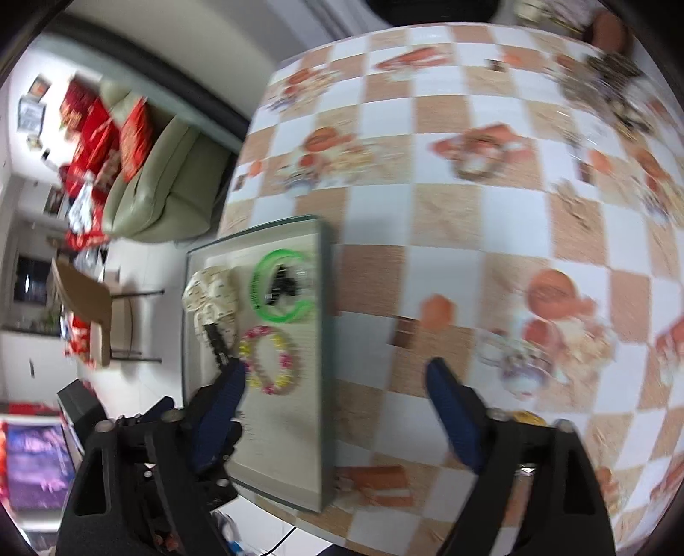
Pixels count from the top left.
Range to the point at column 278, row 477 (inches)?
about 9.8 inches
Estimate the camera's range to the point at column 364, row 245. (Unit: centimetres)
about 24.5 centimetres
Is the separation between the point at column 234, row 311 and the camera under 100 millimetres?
no
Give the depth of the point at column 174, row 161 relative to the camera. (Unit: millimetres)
about 731 millimetres
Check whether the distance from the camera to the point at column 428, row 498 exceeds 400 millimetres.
no
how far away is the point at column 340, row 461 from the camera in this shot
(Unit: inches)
about 8.8 inches
